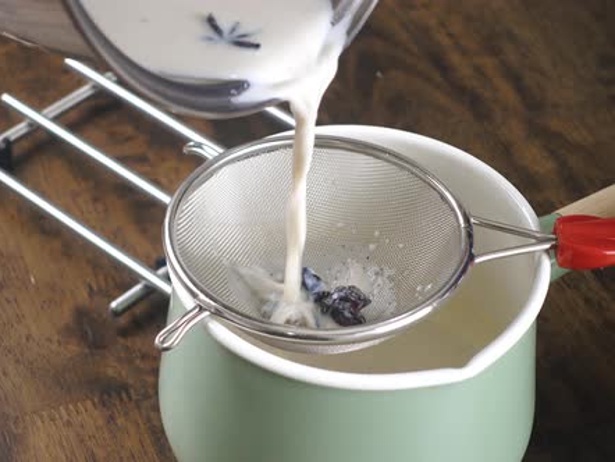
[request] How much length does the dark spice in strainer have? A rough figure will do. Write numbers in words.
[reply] Three centimetres
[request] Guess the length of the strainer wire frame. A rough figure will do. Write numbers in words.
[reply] Twelve centimetres
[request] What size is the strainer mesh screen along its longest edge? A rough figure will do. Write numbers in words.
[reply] Thirteen centimetres
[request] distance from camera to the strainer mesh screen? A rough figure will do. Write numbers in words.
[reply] Seventy-eight centimetres
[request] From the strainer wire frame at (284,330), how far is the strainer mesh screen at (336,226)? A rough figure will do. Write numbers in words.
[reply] Eleven centimetres
